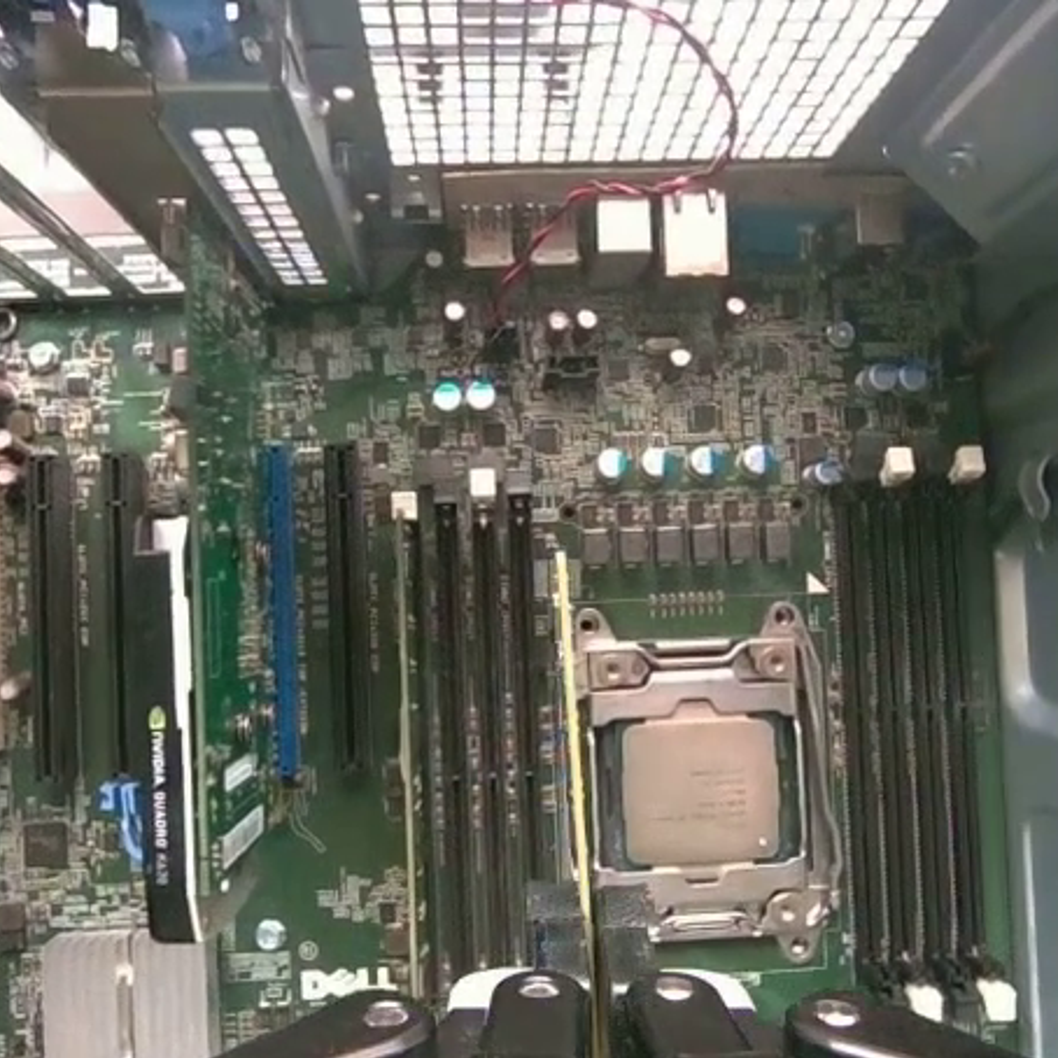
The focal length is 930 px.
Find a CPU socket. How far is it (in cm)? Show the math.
Position in the image: (711, 809)
Endpoints: (697, 641), (724, 938)
Size in pixels = sqrt((724 - 697)^2 + (938 - 641)^2) = 298 px
Real size ≈ 8.3 cm
Depth = focal length * real size / size in pixels = 930 * 8.3 / 298 = 25.9 cm
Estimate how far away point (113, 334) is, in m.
0.26
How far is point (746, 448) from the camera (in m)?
0.26
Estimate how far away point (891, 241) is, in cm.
24.7
